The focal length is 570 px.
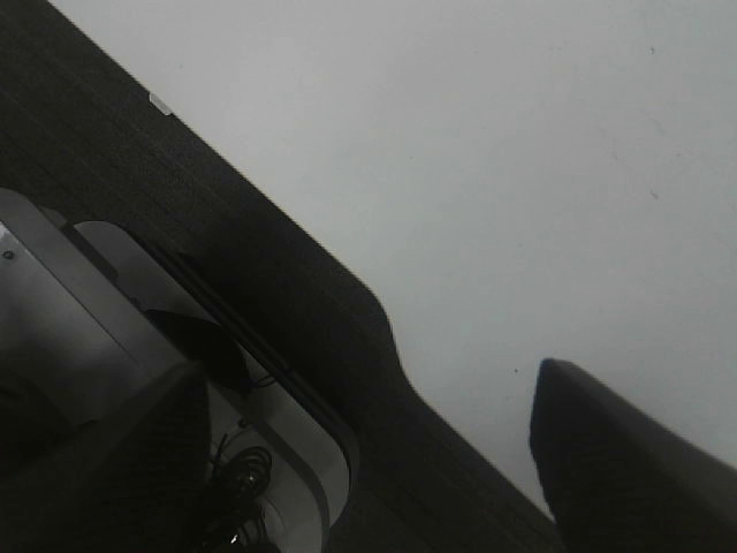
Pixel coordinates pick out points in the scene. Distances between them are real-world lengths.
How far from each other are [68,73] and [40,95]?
8.0cm

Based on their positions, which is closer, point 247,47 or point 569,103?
point 569,103

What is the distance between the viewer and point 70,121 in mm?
1276

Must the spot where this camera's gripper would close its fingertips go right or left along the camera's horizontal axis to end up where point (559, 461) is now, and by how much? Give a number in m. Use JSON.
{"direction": "right", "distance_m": 0.035}

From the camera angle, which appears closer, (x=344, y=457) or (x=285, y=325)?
(x=344, y=457)

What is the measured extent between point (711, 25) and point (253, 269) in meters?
0.981

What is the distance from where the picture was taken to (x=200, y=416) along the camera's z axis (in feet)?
0.380

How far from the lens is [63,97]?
1.284 metres

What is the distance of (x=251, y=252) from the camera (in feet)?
3.911

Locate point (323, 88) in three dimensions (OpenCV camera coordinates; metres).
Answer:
(-0.027, -0.098, 0.338)

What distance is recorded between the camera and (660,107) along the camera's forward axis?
31.4cm

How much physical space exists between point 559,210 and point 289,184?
0.496ft

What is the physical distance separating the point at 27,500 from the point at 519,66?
316 mm

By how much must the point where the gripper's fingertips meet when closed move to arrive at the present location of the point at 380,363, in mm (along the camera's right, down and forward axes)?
(24, 184, 1012)

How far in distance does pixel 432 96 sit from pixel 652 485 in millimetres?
280

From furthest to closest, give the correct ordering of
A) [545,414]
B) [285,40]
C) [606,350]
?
[285,40], [606,350], [545,414]

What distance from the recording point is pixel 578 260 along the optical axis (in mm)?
308

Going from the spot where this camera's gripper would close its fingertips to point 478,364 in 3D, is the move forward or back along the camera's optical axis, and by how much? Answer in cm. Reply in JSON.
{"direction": "forward", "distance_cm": 18.6}

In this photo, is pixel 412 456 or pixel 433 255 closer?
pixel 433 255

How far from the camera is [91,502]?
0.072 metres

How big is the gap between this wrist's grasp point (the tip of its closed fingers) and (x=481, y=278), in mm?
203

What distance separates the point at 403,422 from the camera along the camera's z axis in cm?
111.8

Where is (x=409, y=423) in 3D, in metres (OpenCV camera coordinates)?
(0.079, 0.327, 1.116)

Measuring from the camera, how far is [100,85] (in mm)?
1274

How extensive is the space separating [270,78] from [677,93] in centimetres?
22.8

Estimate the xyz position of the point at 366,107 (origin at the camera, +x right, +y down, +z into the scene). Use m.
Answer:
(-0.001, -0.085, 0.333)

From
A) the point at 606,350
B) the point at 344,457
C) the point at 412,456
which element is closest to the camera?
the point at 606,350
